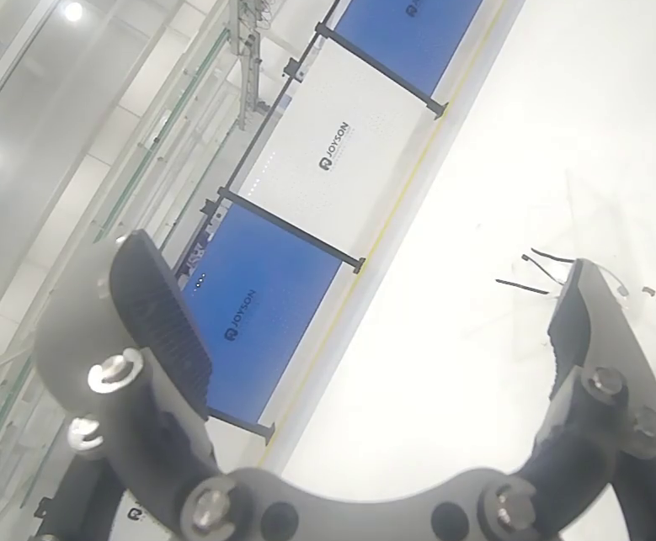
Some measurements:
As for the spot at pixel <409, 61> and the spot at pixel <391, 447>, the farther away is the spot at pixel <409, 61>.
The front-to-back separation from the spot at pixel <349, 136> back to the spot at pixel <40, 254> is 2.51 m.
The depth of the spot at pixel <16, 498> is 5.29 m.
